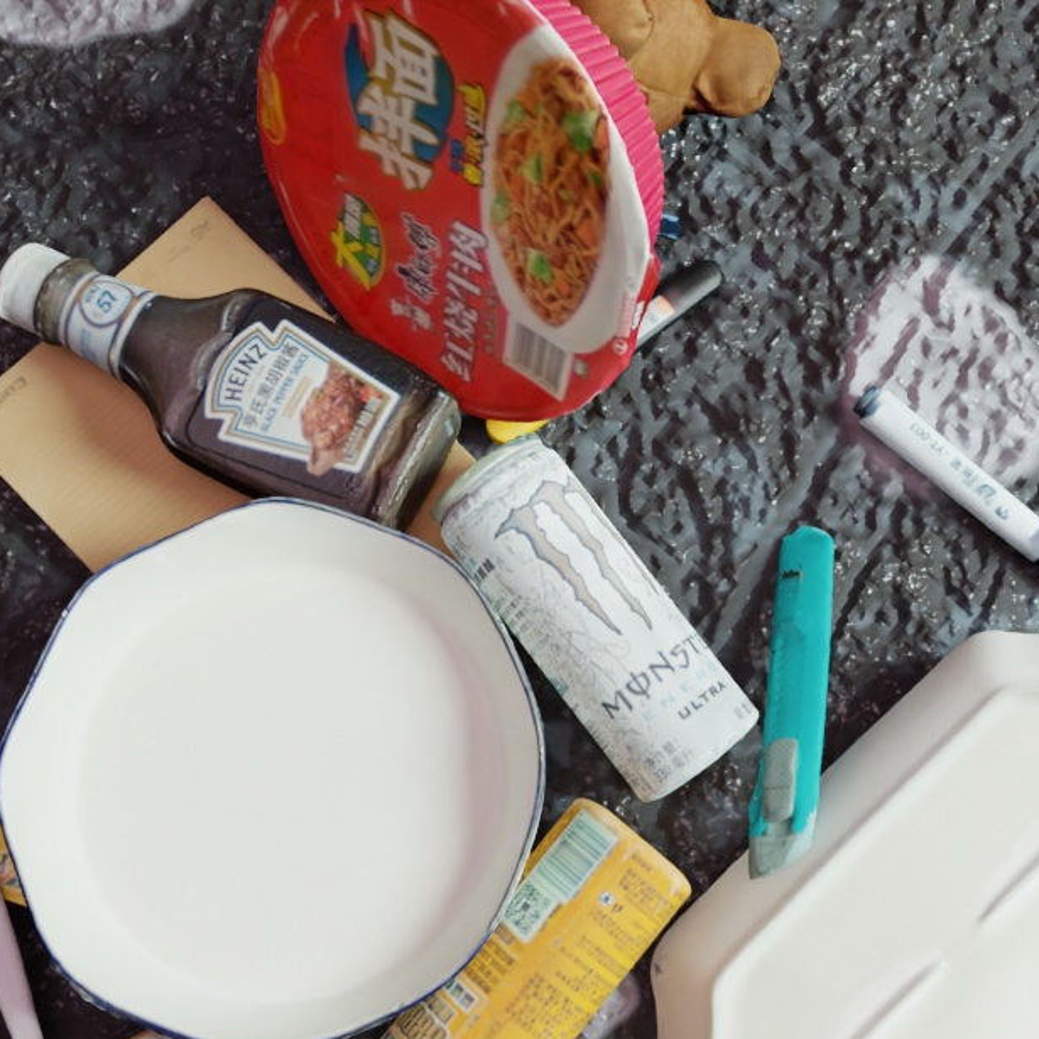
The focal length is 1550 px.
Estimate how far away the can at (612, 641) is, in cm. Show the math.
Edges: (475, 462), (708, 767)
Real size ~ 15.2 cm
Size in pixels = sqrt((708 - 475)**2 + (767 - 462)**2) = 384 px
Depth = focal length * real size / size in pixels = 1550 * 15.2 / 384 = 61.4 cm
